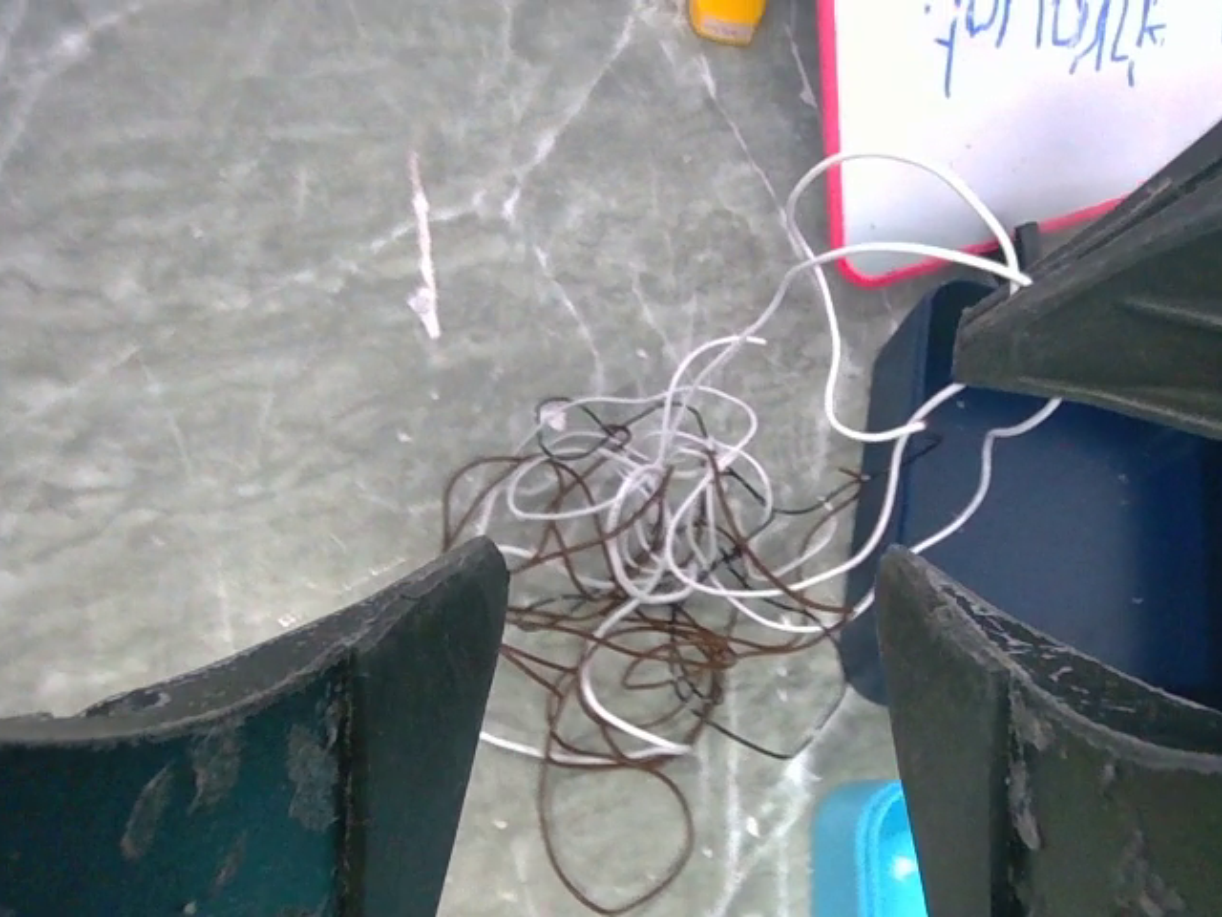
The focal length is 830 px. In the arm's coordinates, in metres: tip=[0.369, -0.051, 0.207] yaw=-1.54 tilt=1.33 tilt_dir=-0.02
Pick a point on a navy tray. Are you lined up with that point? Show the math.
Navy tray: pixel (1125, 545)
Going straight down, the gripper lands at: (610, 711)
Offset right in the picture ≈ 0.247 m
Offset up in the picture ≈ 0.088 m
Picture right, in the arm's axes = (cos(yaw), sin(yaw)) = (cos(-1.54), sin(-1.54)) = (0.031, -1.000)
Picture up, in the arm's axes = (-sin(yaw), cos(yaw)) = (1.000, 0.031)
Move = offset right · picture right + offset up · picture up = 0.247 · (0.031, -1.000) + 0.088 · (1.000, 0.031) = (0.096, -0.244) m
Target = tip + move = (0.369, -0.051) + (0.096, -0.244) = (0.465, -0.295) m
Length of the move = √(0.096² + (-0.244)²) = 0.262 m
Lined up (within 0.02 m)? 0.262 ≥ 0.02, so no
